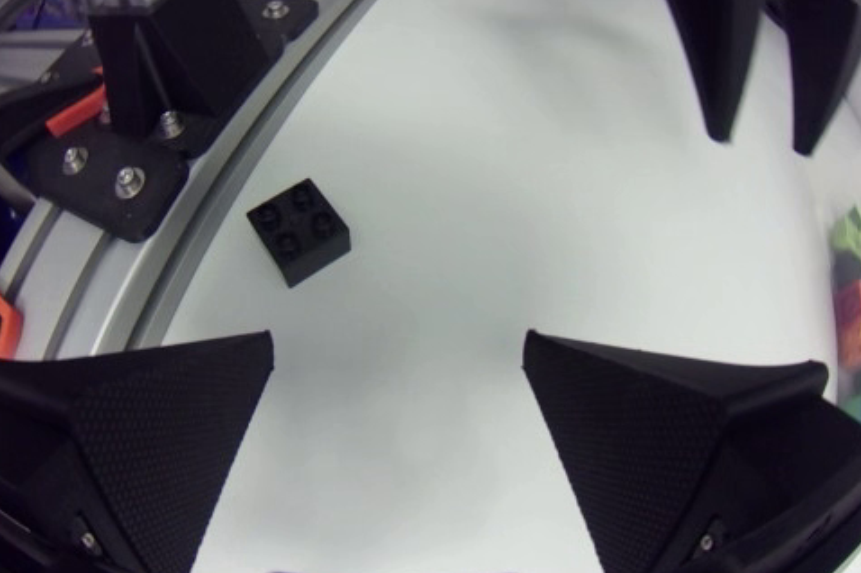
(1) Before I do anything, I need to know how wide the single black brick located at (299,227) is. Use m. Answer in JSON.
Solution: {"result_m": 0.031}
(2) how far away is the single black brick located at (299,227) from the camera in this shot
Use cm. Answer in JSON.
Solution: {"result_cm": 16.1}
